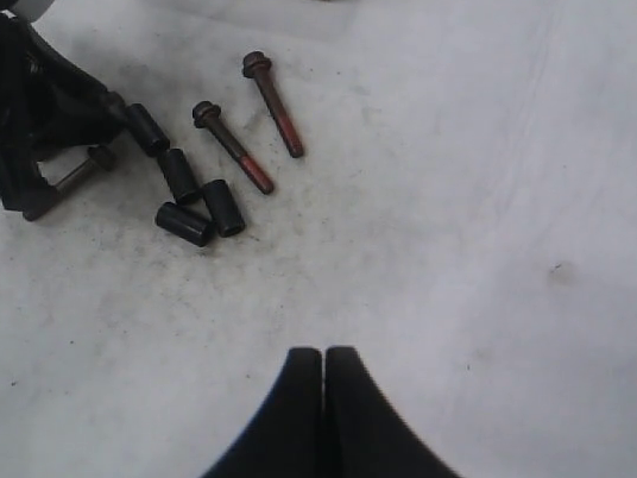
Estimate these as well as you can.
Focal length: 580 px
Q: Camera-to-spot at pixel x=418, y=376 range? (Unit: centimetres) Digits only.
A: 33.9
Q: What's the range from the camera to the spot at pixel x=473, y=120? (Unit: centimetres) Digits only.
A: 35.6
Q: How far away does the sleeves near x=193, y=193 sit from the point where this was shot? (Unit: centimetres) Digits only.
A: 37.3
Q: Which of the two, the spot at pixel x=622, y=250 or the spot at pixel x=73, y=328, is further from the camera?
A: spot at pixel x=73, y=328
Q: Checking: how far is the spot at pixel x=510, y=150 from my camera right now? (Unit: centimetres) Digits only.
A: 34.9
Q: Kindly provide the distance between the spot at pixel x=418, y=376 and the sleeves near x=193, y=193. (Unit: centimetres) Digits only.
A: 17.9
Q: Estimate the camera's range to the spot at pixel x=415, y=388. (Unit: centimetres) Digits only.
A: 33.8
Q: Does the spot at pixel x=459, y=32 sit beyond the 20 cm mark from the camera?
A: yes
